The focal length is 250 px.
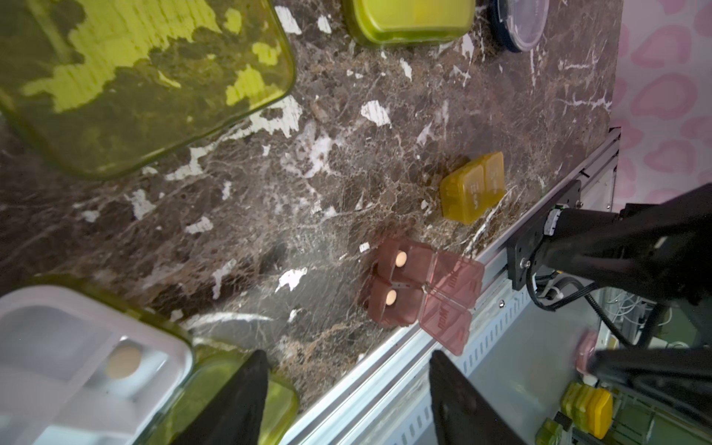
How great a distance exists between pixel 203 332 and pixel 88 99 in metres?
0.103

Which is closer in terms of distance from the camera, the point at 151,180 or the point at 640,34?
the point at 151,180

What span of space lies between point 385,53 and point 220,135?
11.1 cm

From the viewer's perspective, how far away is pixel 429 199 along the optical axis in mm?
205

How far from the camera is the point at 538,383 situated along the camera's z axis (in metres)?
0.437

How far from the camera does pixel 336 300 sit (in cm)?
16.9

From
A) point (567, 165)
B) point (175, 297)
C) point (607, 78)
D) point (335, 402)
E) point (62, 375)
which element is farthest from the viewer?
point (607, 78)

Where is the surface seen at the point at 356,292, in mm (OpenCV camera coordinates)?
(7, 47, 178)

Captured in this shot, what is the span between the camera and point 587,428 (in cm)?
50.7

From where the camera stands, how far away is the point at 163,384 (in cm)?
10.8

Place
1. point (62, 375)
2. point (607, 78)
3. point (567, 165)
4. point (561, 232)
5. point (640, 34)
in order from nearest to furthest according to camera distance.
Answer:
point (62, 375) < point (561, 232) < point (567, 165) < point (607, 78) < point (640, 34)

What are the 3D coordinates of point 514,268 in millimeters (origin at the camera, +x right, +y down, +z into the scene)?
(200, 53, 298)

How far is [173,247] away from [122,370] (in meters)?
0.050

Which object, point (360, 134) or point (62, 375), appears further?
point (360, 134)

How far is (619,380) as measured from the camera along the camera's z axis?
0.328 feet

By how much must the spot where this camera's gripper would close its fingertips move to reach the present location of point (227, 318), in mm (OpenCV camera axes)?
(-63, -3, 36)

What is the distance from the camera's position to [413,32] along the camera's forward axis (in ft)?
0.468

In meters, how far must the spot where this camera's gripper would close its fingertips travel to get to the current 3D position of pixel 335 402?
0.118

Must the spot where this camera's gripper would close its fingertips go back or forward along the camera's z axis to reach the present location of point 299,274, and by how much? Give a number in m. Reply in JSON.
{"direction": "forward", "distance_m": 0.055}

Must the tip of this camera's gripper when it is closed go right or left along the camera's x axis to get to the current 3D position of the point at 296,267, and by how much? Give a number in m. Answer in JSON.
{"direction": "left", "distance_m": 0.030}

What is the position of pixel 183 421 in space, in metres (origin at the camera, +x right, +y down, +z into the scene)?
(-0.083, 0.094, 0.126)

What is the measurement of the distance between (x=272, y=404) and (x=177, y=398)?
55 millimetres

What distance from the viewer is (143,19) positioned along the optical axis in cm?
9.4

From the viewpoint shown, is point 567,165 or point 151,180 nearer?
point 151,180

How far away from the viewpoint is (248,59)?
116 millimetres

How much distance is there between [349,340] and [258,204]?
0.114 metres

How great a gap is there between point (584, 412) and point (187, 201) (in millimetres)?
777
